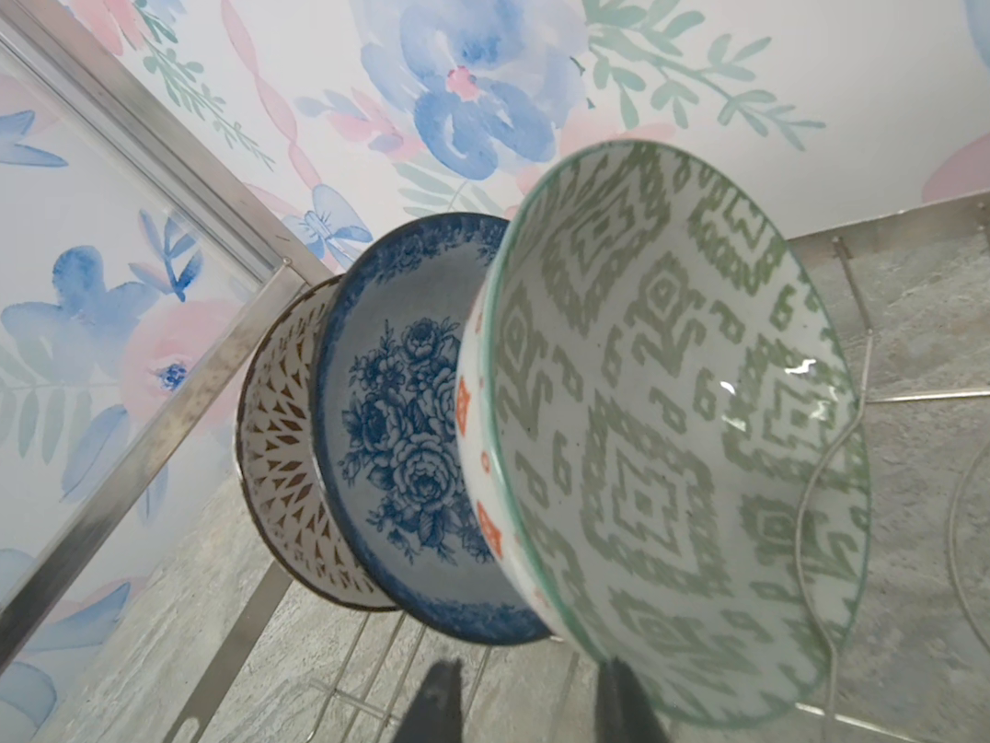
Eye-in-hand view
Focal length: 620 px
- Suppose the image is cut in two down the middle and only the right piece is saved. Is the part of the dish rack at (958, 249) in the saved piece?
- yes
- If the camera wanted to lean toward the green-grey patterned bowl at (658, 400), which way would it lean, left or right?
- right
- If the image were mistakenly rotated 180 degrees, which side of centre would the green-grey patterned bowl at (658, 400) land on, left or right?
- left
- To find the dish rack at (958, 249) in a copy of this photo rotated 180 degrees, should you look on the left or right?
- left
